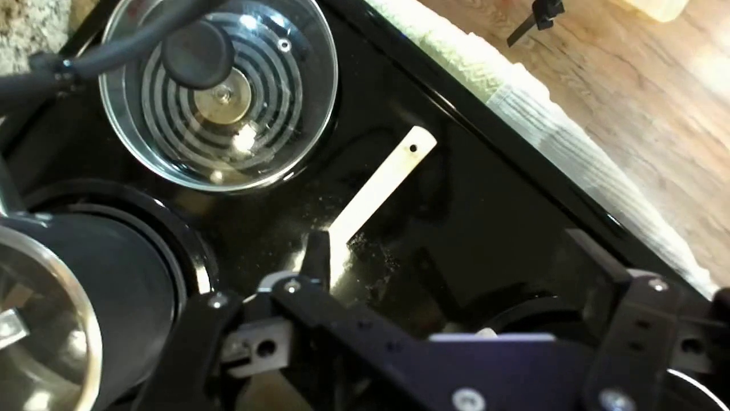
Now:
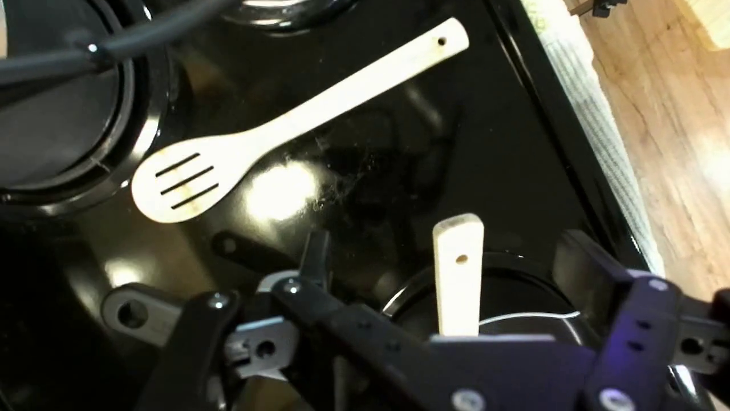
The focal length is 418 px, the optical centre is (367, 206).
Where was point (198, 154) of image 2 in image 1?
hidden
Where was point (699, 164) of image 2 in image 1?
[705, 86]
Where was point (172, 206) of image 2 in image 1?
hidden
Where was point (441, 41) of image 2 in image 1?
[413, 148]
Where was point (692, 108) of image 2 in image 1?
[676, 37]
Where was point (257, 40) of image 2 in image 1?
[265, 202]
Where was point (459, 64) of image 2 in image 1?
[434, 158]
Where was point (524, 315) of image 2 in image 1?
hidden
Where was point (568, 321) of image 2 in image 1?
hidden
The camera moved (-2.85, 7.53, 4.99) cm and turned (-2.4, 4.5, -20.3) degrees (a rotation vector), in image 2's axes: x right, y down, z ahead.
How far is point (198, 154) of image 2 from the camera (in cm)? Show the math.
Match in image 1: hidden, so can't triangulate
Depth by eye ≈ 33.9 cm
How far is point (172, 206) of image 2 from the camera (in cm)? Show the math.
Match in image 1: hidden, so can't triangulate
Depth by eye ≈ 34.1 cm
